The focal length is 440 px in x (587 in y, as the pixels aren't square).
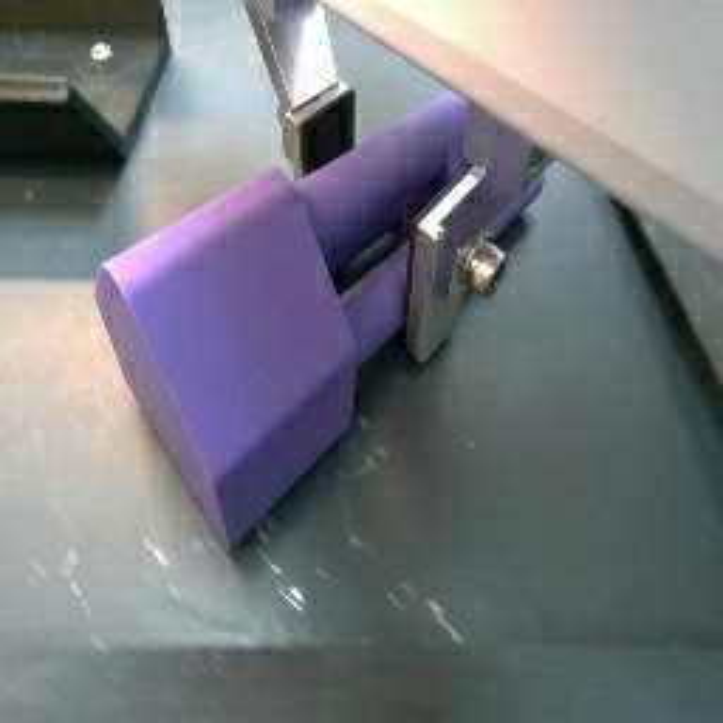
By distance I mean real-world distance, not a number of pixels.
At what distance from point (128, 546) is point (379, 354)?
0.264 feet

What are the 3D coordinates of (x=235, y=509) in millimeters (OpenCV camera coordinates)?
(-28, 26, 104)

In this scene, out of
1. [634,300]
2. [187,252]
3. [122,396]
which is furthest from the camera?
[634,300]

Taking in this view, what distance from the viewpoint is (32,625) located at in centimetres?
10.0

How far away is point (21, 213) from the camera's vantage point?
0.546 feet

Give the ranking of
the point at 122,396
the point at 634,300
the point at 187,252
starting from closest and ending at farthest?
the point at 187,252 < the point at 122,396 < the point at 634,300

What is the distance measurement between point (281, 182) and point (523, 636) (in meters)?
0.101

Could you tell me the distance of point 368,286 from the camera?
0.450ft

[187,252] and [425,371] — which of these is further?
[425,371]

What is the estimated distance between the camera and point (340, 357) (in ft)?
0.371

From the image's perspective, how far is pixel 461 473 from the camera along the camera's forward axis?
0.122 meters

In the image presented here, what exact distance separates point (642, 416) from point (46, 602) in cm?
16.6

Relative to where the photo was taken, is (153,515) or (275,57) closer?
(153,515)

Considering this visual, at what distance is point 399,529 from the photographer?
0.114 metres

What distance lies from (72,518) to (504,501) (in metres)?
0.113

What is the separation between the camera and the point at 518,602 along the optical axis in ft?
0.349

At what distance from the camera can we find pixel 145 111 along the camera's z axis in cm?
20.1

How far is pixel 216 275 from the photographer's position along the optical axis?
0.099 meters

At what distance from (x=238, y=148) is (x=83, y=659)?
156 millimetres

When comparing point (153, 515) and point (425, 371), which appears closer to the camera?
point (153, 515)

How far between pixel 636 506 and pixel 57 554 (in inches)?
5.94

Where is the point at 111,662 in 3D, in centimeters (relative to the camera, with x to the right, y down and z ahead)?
(-4.7, 4.4, 8.5)

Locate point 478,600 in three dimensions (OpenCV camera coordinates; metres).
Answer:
(0.030, 0.043, 0.106)
